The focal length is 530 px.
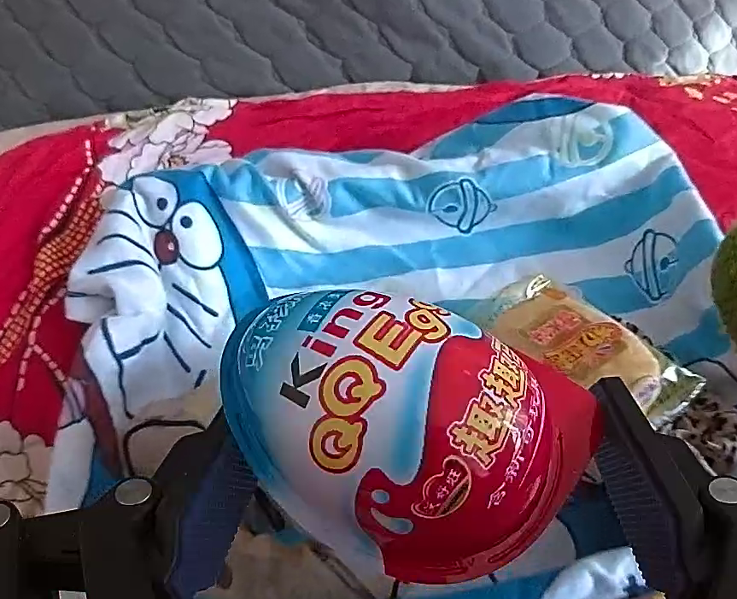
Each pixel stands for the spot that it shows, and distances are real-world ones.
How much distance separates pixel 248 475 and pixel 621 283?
224 mm

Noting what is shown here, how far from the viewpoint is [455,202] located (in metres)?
0.269

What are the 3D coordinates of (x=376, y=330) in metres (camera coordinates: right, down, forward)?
(0.001, 0.005, 0.085)

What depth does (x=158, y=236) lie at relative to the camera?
0.254 meters

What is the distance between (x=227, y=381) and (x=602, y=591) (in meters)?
0.132

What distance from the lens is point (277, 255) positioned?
0.277 metres

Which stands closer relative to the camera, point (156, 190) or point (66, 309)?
point (66, 309)

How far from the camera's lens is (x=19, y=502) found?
192mm

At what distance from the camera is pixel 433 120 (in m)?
0.362

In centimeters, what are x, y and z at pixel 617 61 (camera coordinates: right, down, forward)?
(26.5, -25.4, 48.0)

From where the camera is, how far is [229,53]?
1.420 ft

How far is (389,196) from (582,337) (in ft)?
0.415

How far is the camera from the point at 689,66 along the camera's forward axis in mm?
489

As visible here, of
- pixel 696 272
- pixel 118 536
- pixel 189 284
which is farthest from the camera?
pixel 189 284

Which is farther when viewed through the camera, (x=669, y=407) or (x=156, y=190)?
(x=156, y=190)

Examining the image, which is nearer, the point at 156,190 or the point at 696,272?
the point at 696,272

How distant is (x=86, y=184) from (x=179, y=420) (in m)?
0.216

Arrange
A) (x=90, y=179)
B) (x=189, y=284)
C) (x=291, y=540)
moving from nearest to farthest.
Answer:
(x=291, y=540) < (x=189, y=284) < (x=90, y=179)

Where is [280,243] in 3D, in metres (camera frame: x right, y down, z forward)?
(-0.047, -0.029, 0.277)

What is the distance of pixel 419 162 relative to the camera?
0.271 m

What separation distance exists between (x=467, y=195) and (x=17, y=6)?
0.452 m

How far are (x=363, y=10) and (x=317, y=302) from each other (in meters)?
0.418

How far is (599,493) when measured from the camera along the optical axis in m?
0.187
